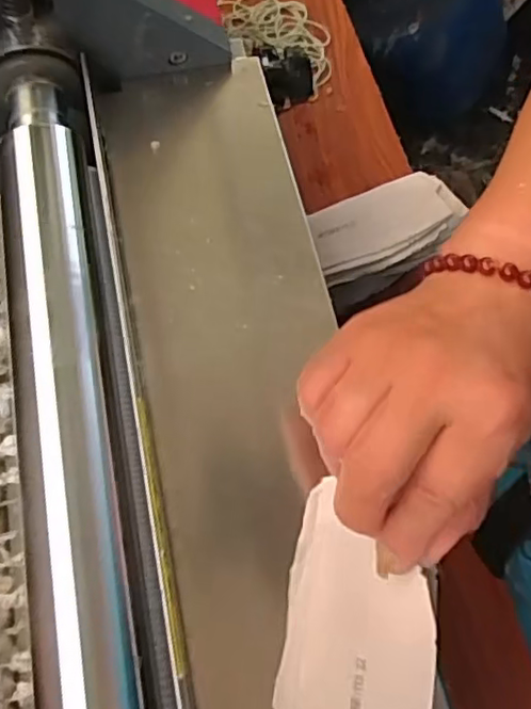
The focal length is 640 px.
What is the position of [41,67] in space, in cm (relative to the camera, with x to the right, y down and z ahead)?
(-11.9, -15.2, 31.3)

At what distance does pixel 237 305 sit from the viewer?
0.330 metres

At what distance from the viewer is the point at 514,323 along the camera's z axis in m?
0.264

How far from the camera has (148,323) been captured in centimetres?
32.5

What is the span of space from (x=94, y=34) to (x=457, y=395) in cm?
25.7

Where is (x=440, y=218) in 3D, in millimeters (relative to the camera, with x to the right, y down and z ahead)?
(131, -106, 481)

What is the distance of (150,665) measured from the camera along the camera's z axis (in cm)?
26.8

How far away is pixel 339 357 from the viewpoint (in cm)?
26.7

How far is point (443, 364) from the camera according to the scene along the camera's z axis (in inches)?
9.66

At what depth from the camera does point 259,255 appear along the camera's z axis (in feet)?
1.107

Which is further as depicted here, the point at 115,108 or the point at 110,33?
the point at 115,108

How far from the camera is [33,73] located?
31.3 centimetres

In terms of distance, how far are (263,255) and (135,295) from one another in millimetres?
70

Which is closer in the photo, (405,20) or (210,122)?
(210,122)

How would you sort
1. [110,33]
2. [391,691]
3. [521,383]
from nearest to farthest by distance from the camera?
[521,383]
[391,691]
[110,33]

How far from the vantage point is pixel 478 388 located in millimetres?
241

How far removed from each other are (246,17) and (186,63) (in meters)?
0.288

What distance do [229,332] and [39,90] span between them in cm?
16.1

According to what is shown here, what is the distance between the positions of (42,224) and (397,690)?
0.786ft

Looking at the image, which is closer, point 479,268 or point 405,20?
point 479,268

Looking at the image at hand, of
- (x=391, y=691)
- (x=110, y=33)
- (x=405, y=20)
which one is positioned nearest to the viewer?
(x=391, y=691)

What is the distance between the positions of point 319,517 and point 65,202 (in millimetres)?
183

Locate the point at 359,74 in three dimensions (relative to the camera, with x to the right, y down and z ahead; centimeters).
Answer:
(9.3, -27.6, 59.5)
